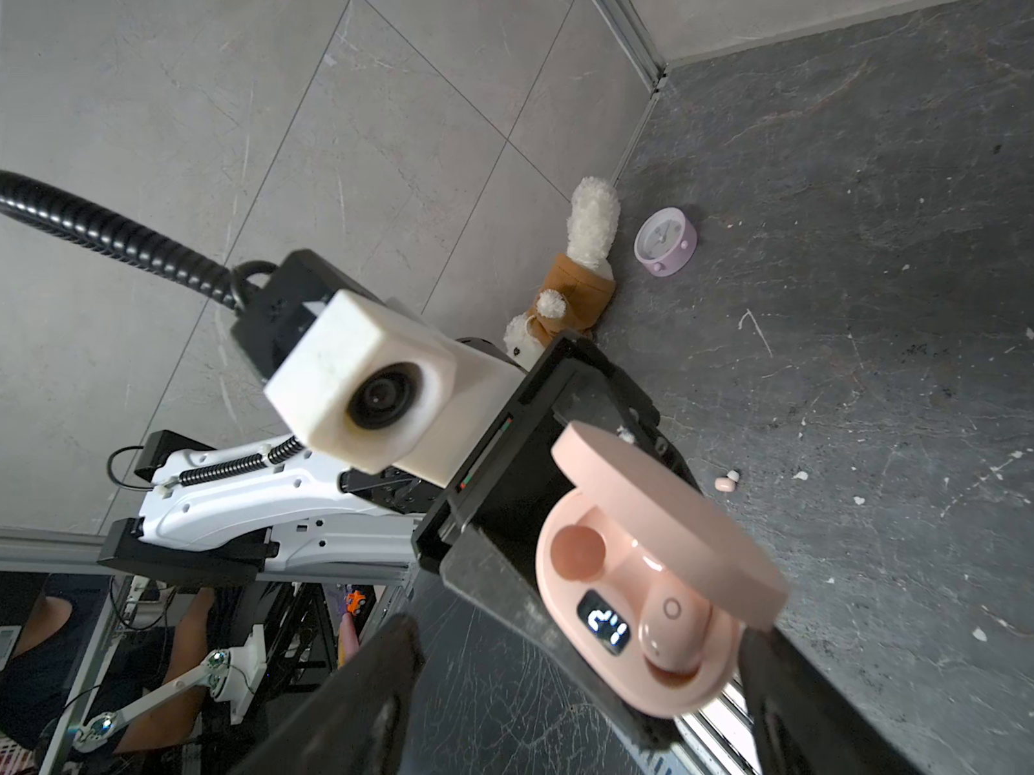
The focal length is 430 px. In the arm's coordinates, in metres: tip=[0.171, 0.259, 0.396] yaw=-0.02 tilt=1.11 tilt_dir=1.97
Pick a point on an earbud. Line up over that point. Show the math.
Earbud: at (678, 609)
Spot straight below the gripper: (623, 636)
Error right in the picture ≈ 0.015 m
Error up in the picture ≈ 0.005 m
Picture right, in the arm's axes = (cos(yaw), sin(yaw)) = (cos(-0.02), sin(-0.02)) = (1.000, -0.020)
Picture up, in the arm's axes = (-sin(yaw), cos(yaw)) = (0.020, 1.000)
Move = error right × picture right + error up × picture up = 0.015 × (1.000, -0.020) + 0.005 × (0.020, 1.000) = (0.015, 0.005) m
New position = tip + move = (0.171, 0.259) + (0.015, 0.005) = (0.186, 0.264) m
Distance to move = √(0.015² + 0.005²) = 0.016 m
Lined up before moving (within 0.02 m)? 0.016 < 0.02, so yes
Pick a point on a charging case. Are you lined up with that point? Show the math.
Charging case: at (660, 526)
Spot straight below the gripper: (623, 636)
Error right in the picture ≈ 0.028 m
Error up in the picture ≈ 0.018 m
Picture right, in the arm's axes = (cos(yaw), sin(yaw)) = (cos(-0.02), sin(-0.02)) = (1.000, -0.020)
Picture up, in the arm's axes = (-sin(yaw), cos(yaw)) = (0.020, 1.000)
Move = error right × picture right + error up × picture up = 0.028 × (1.000, -0.020) + 0.018 × (0.020, 1.000) = (0.028, 0.017) m
New position = tip + move = (0.171, 0.259) + (0.028, 0.017) = (0.199, 0.276) m
Distance to move = √(0.028² + 0.017²) = 0.033 m
Lined up (within 0.02 m)? 0.033 ≥ 0.02, so no
